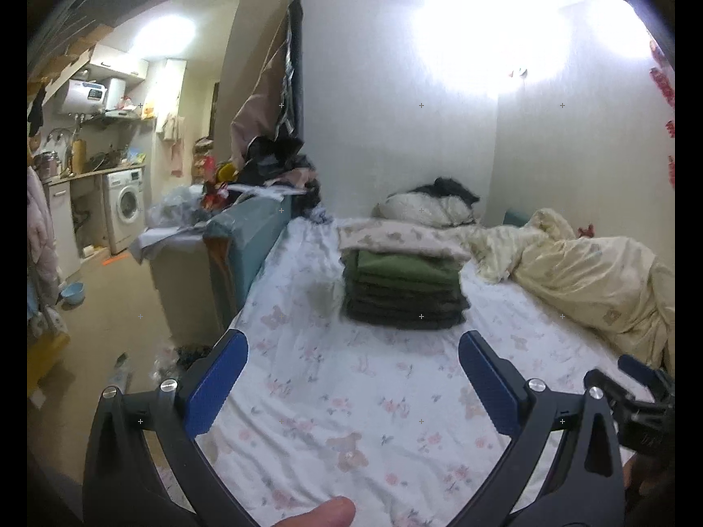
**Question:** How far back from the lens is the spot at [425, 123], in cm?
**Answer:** ~144.1 cm

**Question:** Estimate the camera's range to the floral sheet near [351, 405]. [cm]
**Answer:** ~34.6 cm

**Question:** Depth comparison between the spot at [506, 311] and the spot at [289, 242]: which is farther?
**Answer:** the spot at [289, 242]

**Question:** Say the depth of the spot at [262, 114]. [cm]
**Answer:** ~107.2 cm

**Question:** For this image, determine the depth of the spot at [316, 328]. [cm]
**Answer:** ~52.2 cm

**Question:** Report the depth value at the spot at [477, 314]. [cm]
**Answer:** ~63.2 cm

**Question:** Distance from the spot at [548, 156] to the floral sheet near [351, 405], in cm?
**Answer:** ~159.5 cm

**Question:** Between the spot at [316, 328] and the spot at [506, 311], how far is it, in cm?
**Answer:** ~57.0 cm

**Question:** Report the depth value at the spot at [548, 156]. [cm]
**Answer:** ~102.9 cm

